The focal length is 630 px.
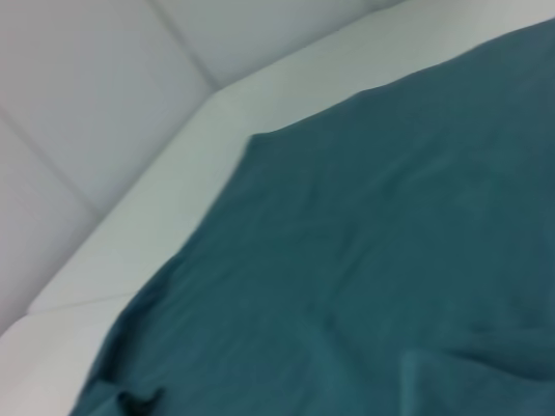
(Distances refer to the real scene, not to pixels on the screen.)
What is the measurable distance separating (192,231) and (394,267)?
344 millimetres

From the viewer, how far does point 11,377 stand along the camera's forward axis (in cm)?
71.2

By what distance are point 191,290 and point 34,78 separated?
571 millimetres

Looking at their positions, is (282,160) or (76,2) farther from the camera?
(76,2)

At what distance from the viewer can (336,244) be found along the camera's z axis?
0.51 metres

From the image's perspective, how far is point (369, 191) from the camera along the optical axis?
55.0 cm

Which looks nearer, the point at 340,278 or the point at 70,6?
the point at 340,278

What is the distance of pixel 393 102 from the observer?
2.213ft

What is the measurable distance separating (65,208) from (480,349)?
0.80 metres

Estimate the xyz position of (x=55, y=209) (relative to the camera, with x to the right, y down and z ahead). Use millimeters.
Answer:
(-346, 2, 988)

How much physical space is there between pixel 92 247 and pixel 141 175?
22.3cm

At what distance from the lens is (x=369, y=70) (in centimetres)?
80.8

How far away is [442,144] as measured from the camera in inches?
21.17

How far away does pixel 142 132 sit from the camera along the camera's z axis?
44.35 inches

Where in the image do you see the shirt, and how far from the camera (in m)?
(408, 277), 0.423 m

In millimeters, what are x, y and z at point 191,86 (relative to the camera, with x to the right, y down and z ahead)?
(-166, -234, 1217)

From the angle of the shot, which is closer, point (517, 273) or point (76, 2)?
point (517, 273)

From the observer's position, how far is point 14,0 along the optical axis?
991mm
